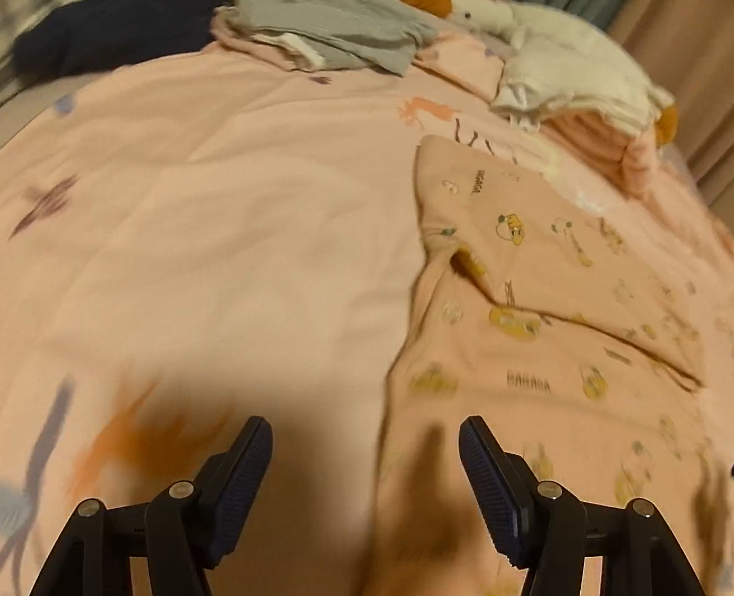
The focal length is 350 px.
Tell me how far into the scene the point at 650,418 sits, measured from the camera. (in cm) Return JSON.
Answer: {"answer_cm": 18.3}
which is nearer, the point at 512,128 or the point at 274,243
Return JSON.
Answer: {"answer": "point at 274,243"}
What is the Euclidean distance between the point at 512,128 and the pink bedspread @ 202,240 (cm)? Return JSON.
Answer: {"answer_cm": 43.4}
